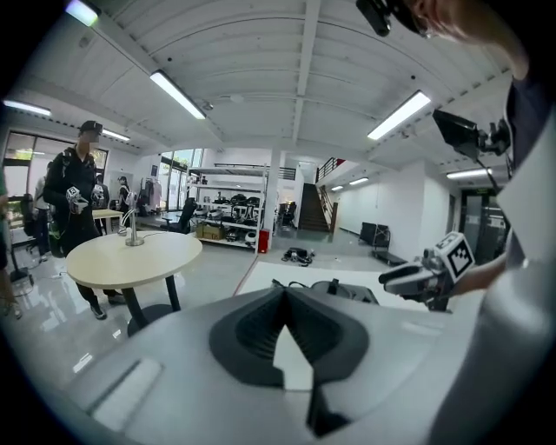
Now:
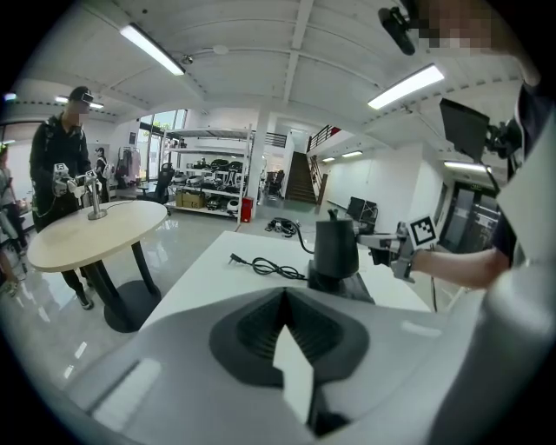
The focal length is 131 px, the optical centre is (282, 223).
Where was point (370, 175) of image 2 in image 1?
[378, 199]
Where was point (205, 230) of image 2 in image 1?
[224, 260]
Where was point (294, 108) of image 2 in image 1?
[303, 146]
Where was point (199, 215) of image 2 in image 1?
[219, 247]
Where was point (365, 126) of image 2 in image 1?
[368, 154]
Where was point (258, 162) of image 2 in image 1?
[272, 196]
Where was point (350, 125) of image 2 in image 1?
[354, 155]
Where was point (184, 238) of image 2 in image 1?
[205, 267]
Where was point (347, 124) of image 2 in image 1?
[351, 155]
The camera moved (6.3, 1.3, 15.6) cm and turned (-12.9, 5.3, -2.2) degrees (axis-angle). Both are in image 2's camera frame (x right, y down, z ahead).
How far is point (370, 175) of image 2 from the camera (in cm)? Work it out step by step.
In image 1: (378, 199)
Lens distortion: too large to triangulate
Estimated depth ≈ 388.1 cm
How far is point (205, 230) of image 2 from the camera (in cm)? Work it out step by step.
In image 1: (224, 260)
Lens distortion: too large to triangulate
Estimated depth ≈ 216.7 cm
